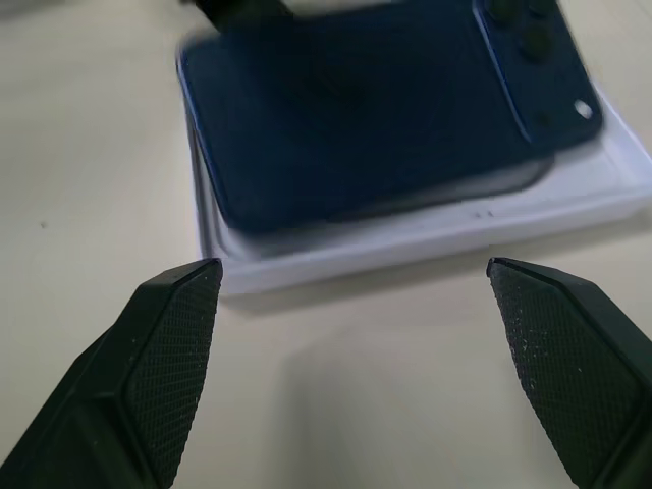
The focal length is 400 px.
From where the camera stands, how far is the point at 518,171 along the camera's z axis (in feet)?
0.51

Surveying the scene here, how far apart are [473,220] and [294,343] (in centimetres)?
8.3

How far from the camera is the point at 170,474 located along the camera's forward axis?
69 millimetres

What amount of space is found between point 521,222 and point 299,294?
0.09 metres

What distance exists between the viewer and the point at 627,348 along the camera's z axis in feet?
0.20

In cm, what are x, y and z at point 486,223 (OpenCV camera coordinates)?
(6.4, -0.8, 15.6)

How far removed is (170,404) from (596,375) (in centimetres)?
7.0

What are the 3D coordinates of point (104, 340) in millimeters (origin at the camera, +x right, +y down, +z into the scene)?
(-34, 15, 63)

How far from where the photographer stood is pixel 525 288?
86 millimetres

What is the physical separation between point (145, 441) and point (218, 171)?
0.10 m

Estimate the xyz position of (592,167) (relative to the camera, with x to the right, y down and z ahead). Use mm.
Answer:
(118, -33, 172)

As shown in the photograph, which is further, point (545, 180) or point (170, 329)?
point (545, 180)

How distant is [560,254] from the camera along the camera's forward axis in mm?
167

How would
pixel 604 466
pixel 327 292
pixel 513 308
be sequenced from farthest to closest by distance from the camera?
pixel 327 292 > pixel 513 308 > pixel 604 466

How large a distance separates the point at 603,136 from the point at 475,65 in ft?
0.23

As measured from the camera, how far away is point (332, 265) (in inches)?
5.73

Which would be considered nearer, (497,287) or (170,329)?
(170,329)

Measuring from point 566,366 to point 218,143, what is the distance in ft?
0.41

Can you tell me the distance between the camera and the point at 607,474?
0.06m

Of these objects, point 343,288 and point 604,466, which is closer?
point 604,466

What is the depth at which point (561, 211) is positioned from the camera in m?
0.16

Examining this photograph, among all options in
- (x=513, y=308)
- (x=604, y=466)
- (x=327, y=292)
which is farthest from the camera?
(x=327, y=292)

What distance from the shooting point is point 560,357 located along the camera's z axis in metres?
0.07
